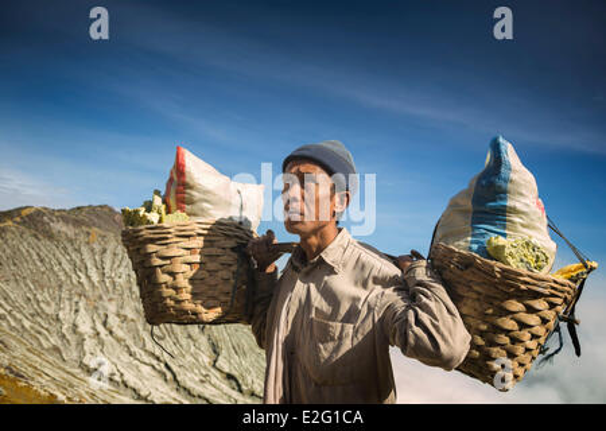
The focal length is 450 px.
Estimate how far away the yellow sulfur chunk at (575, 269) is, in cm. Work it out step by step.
Endpoints: (552, 276), (598, 265)
Real size ≈ 23.3 cm
Size in pixels = √((598 − 552)² + (276 − 265)²) = 47 px
Depth = focal length × real size / size in pixels = 450 × 23.3 / 47 = 223.1 cm
